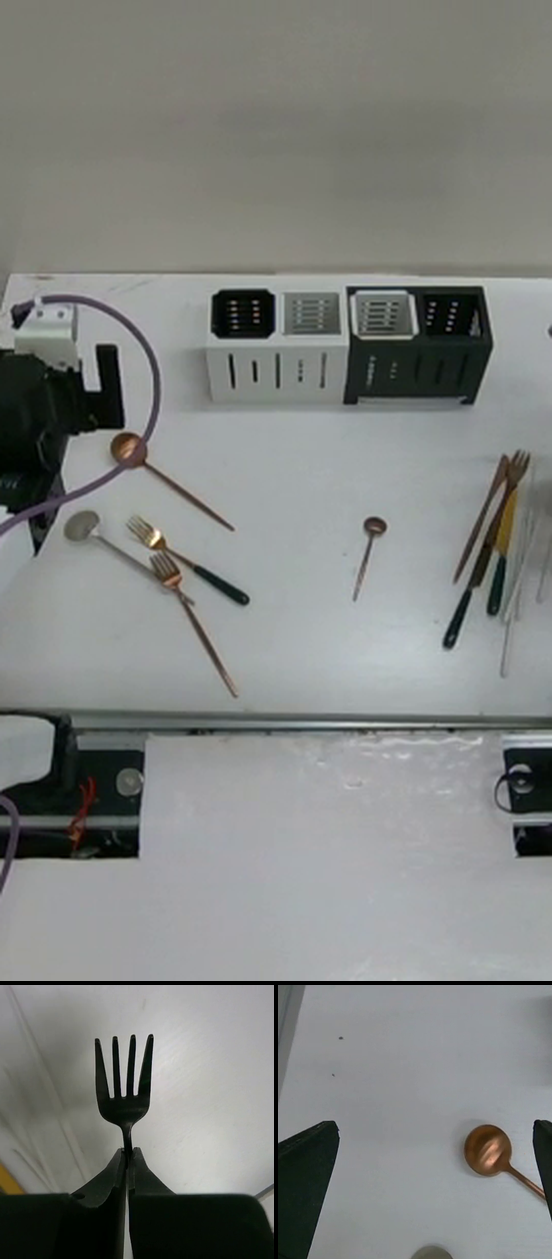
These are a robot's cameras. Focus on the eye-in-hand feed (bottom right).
the round-bowled copper spoon located at column 488, row 1149 distance from fingertips ... 183 mm
